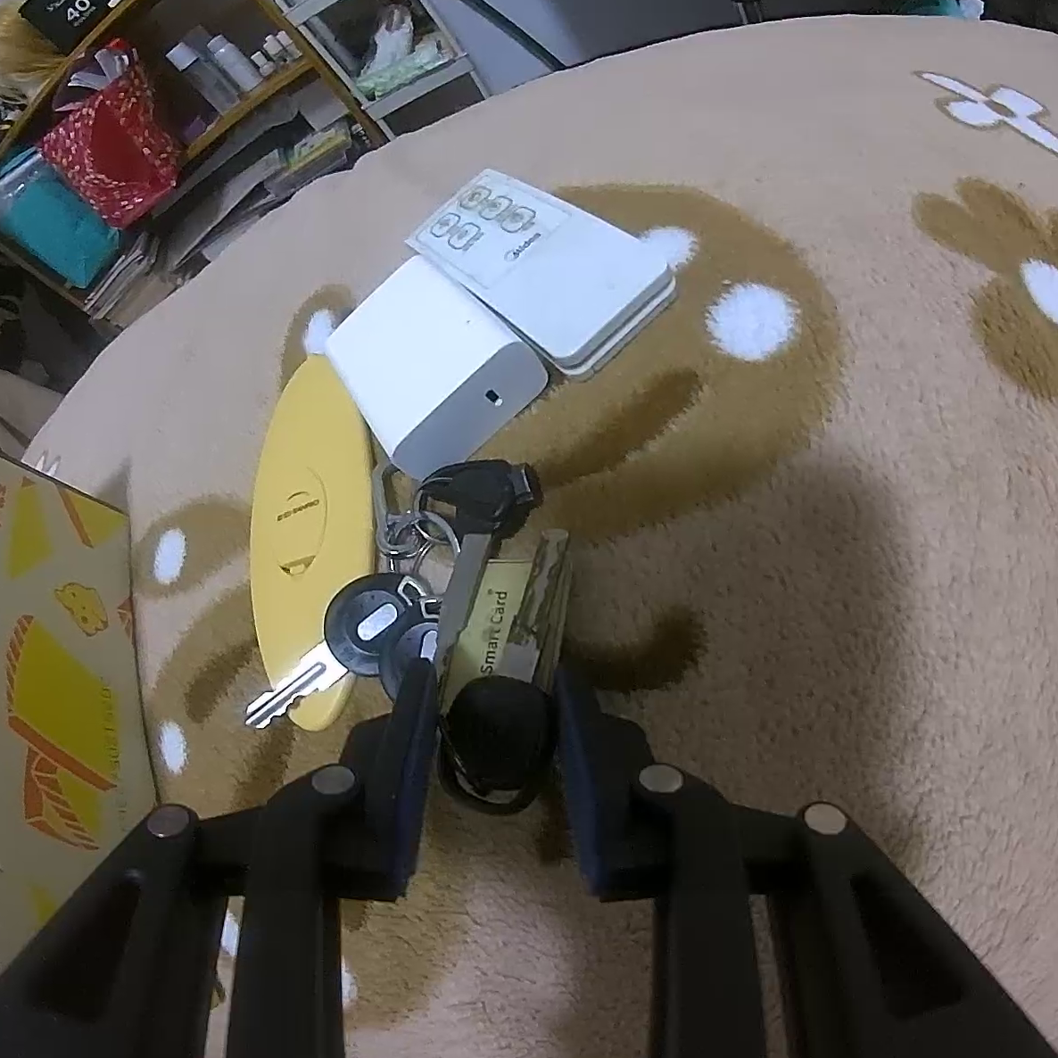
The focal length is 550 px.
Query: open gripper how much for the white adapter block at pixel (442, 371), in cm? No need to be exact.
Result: ~5 centimeters
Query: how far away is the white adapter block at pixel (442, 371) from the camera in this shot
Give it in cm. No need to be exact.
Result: ~15 centimeters
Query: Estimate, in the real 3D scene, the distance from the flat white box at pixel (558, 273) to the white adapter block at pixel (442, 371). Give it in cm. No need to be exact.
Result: ~5 centimeters
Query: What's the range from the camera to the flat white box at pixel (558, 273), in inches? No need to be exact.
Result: ~6 inches
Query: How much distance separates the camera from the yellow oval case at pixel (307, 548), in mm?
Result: ~176 millimeters
